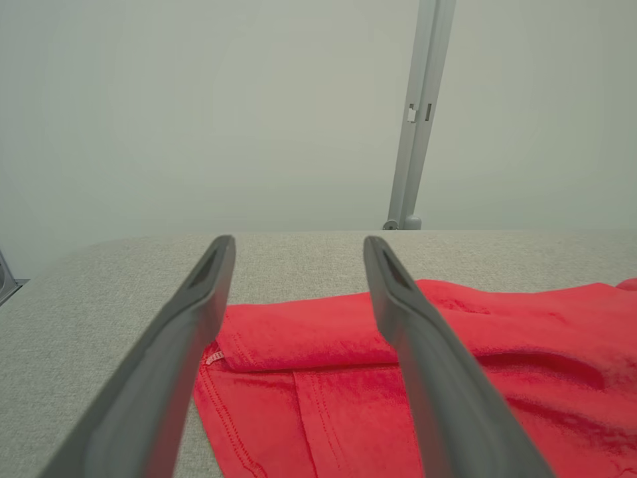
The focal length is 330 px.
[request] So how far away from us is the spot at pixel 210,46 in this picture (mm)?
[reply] 568 millimeters
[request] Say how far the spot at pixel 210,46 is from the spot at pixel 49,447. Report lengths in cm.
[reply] 62.0 centimeters
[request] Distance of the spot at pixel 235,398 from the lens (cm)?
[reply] 22.2 centimeters
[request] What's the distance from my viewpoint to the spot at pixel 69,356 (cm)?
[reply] 24.7 centimeters
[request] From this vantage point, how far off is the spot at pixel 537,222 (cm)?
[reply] 84.6 centimeters
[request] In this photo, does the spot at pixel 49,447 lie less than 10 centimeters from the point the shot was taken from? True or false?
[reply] False
